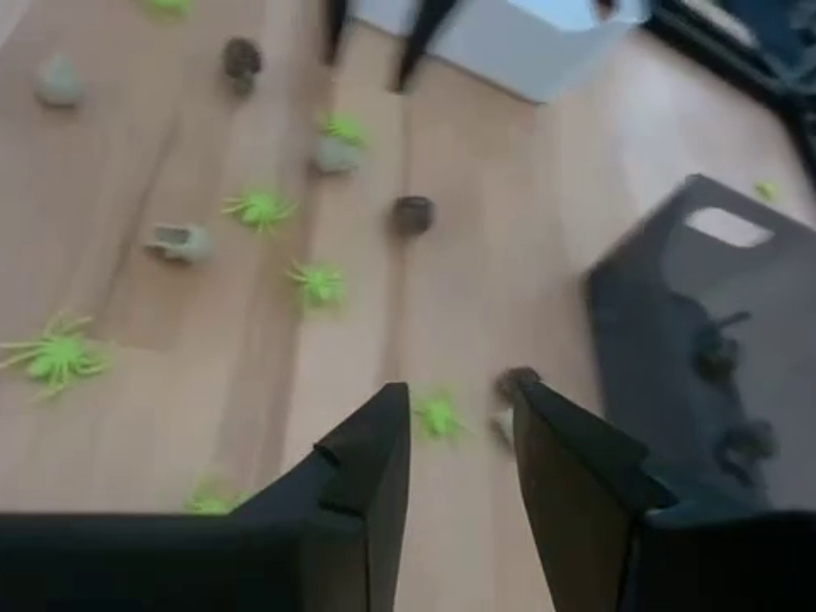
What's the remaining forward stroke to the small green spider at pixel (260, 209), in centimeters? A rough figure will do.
15 cm
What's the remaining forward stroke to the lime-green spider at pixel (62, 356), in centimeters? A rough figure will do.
7 cm
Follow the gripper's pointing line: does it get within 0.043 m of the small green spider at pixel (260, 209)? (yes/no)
No
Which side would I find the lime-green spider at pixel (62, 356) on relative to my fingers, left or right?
Left
